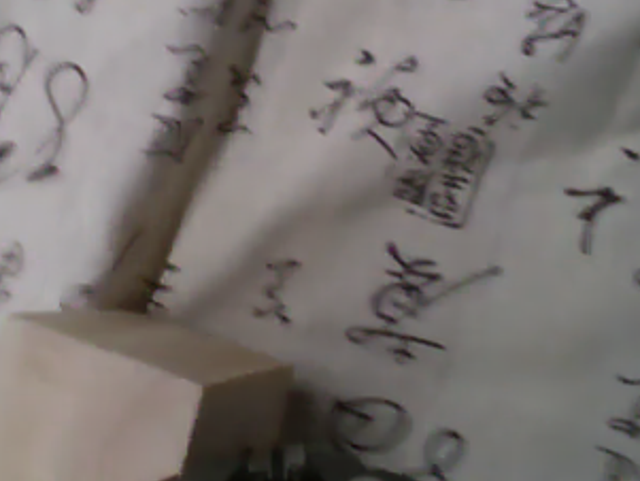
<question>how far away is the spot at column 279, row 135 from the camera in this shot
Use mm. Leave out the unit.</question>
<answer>287</answer>
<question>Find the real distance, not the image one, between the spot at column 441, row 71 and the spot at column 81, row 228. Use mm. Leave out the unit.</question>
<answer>119</answer>
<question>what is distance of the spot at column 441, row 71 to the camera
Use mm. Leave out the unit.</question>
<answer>282</answer>
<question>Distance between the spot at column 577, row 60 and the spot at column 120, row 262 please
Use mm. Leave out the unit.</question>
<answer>148</answer>
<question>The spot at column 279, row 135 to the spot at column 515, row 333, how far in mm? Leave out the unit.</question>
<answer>90</answer>
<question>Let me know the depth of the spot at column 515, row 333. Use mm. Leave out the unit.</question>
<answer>283</answer>
